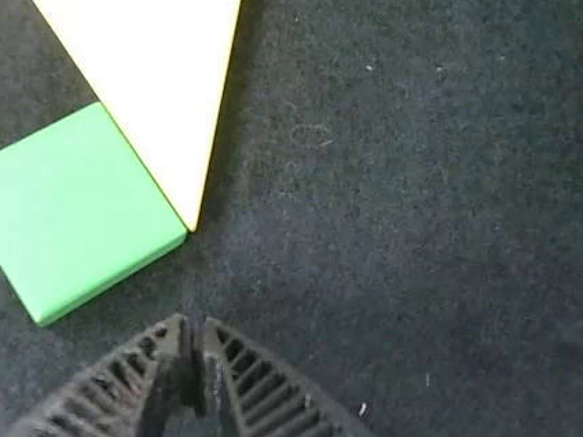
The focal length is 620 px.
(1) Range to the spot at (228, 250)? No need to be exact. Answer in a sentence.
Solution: Measured from the camera, the spot at (228, 250) is 0.17 meters away.
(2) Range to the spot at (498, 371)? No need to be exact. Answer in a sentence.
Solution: Measured from the camera, the spot at (498, 371) is 0.17 meters away.
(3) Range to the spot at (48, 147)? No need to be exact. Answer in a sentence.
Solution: Measured from the camera, the spot at (48, 147) is 0.15 meters away.
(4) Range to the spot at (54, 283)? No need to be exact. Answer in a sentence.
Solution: Measured from the camera, the spot at (54, 283) is 0.14 meters away.
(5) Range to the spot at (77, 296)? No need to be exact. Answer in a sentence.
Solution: Measured from the camera, the spot at (77, 296) is 0.14 meters away.
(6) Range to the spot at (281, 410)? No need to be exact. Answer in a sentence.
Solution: Measured from the camera, the spot at (281, 410) is 0.10 meters away.
